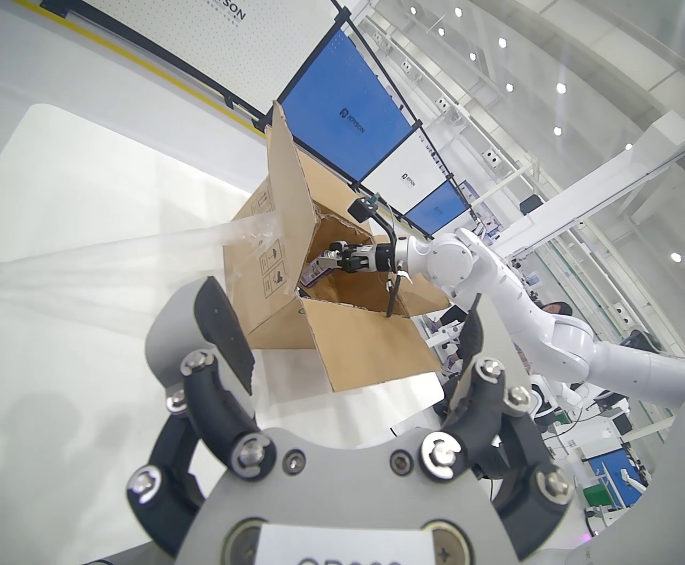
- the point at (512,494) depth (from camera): 0.06 meters.
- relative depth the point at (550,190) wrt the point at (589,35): 1.81 meters.
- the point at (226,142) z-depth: 1.83 meters.
